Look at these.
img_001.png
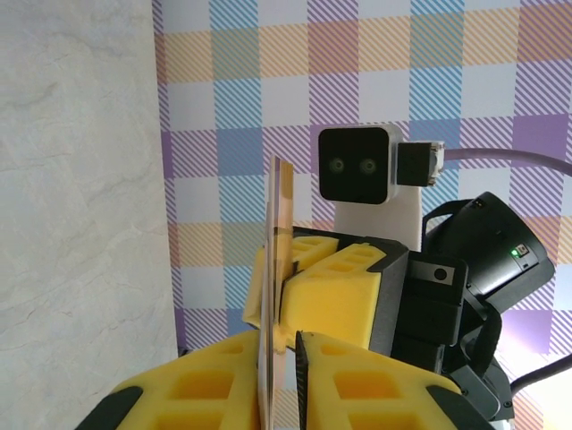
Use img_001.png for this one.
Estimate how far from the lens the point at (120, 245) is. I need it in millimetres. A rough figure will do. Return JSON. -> {"result_mm": 462}
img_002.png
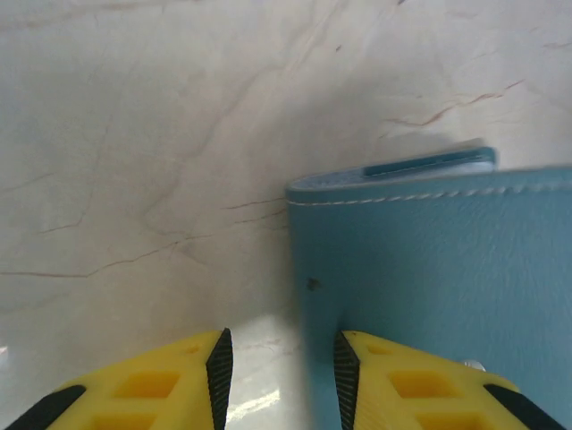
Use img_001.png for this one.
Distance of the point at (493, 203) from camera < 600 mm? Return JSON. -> {"result": true}
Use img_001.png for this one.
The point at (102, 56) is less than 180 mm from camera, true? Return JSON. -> {"result": false}
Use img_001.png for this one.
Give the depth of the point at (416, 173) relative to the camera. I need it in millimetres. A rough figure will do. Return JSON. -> {"result_mm": 183}
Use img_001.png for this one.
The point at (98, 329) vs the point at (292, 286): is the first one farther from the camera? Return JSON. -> {"result": true}
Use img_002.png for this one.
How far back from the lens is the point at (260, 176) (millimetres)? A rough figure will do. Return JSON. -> {"result_mm": 92}
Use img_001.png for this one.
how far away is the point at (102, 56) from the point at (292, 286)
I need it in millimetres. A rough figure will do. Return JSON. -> {"result_mm": 442}
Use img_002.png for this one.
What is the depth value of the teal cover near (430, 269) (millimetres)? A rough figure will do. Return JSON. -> {"result_mm": 87}
